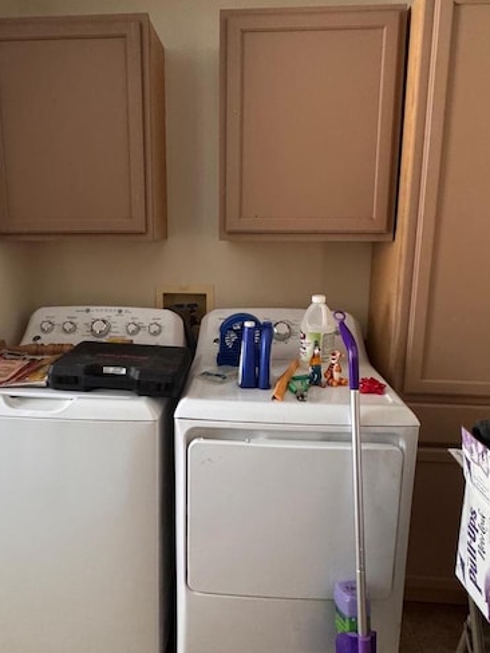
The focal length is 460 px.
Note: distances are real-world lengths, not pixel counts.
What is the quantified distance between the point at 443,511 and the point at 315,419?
0.78 m

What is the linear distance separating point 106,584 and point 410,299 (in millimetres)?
1316

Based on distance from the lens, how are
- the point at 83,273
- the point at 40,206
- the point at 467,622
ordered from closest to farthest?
the point at 467,622
the point at 40,206
the point at 83,273

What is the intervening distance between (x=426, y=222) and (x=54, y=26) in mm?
1422

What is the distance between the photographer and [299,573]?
4.51 ft

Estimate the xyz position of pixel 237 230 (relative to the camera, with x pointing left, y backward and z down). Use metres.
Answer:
(0.03, -1.65, -0.35)

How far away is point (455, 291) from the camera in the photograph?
61.7 inches

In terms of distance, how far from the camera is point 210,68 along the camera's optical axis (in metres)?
1.81

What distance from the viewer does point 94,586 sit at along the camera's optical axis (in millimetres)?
1391

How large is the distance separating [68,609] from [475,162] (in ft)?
6.15

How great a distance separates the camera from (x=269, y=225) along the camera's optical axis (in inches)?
64.7

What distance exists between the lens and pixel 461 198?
1.50m

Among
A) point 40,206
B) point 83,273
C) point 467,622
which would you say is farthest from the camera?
point 83,273

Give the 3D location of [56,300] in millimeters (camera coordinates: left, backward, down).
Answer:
(854, -2024, -123)

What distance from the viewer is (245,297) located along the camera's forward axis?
2.00 m

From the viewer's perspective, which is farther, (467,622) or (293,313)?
(293,313)

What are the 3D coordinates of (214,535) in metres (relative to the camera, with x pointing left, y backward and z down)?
(0.09, -1.34, 0.60)

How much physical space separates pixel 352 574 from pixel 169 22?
6.81ft

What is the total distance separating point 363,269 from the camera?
197cm

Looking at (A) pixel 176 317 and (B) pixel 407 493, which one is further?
(A) pixel 176 317

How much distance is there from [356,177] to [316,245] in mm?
396

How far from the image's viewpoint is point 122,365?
4.53 ft
